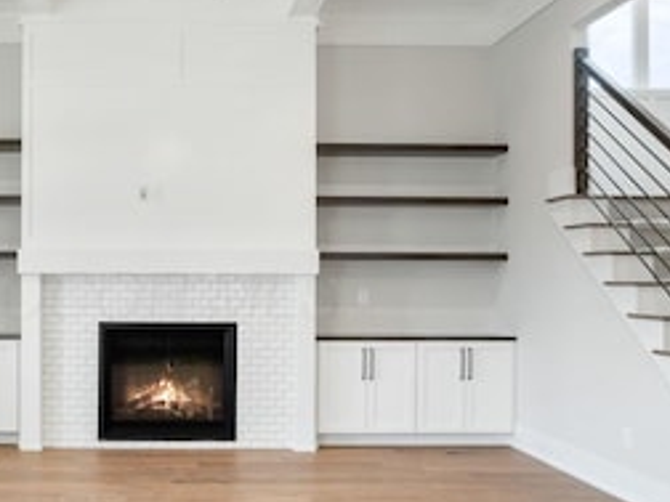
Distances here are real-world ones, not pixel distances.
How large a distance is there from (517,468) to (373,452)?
3.05ft

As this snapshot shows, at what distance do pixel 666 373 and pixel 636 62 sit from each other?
10.7ft

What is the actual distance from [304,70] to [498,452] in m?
3.05

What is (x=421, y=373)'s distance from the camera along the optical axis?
19.0 ft

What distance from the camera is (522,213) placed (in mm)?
5950

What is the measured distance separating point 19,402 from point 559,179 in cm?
397

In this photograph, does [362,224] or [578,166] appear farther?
[362,224]

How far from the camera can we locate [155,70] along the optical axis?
17.9 ft

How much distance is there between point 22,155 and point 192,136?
4.12 ft

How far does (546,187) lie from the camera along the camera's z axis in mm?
5568

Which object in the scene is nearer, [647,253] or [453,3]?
[647,253]

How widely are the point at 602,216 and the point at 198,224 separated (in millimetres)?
2585

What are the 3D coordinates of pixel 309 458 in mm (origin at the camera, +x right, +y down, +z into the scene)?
(-200, 1435, 5288)

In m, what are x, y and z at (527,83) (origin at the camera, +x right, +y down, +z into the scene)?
(1.29, -1.17, 5.93)

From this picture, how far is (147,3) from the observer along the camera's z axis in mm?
5375

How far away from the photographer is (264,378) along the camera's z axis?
18.3 feet

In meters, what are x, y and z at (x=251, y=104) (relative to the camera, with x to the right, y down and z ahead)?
(-0.64, -1.05, 5.59)

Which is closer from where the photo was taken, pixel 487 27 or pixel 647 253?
pixel 647 253

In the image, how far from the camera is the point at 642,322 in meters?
4.45

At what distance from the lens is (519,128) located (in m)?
6.05

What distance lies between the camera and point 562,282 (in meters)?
5.33
